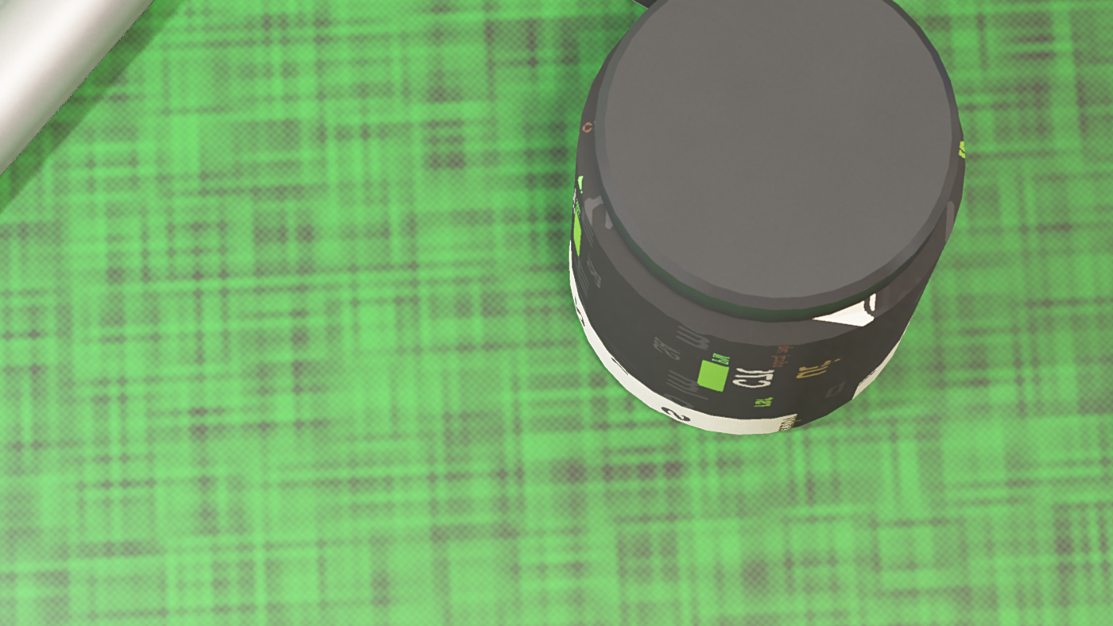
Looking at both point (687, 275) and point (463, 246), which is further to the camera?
point (463, 246)

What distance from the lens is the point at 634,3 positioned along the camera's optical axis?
0.871 m

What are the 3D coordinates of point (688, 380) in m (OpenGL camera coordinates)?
(0.029, -0.015, -0.799)

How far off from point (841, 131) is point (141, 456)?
0.196m

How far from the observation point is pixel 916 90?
746mm

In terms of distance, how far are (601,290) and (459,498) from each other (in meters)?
0.078

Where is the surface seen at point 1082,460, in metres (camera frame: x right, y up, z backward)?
(0.122, -0.034, -0.847)

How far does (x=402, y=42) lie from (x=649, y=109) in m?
0.137

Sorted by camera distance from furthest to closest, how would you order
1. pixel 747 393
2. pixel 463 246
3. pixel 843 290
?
pixel 463 246 → pixel 747 393 → pixel 843 290

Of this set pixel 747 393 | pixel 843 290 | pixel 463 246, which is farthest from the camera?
pixel 463 246

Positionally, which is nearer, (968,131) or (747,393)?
(747,393)

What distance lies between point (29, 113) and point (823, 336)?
0.203 meters

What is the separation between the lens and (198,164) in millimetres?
860

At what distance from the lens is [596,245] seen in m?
0.764

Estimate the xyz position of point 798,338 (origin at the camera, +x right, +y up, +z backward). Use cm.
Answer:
(5.0, -0.5, -75.3)

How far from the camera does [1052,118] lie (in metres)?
0.866

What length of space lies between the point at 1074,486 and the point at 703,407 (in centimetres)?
9.2

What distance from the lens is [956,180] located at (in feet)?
2.497

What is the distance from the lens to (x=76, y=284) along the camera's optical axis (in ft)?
2.798

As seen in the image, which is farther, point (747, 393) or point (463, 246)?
point (463, 246)

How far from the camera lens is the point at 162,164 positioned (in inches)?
33.86

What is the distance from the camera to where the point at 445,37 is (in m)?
0.868

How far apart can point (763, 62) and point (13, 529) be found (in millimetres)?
215
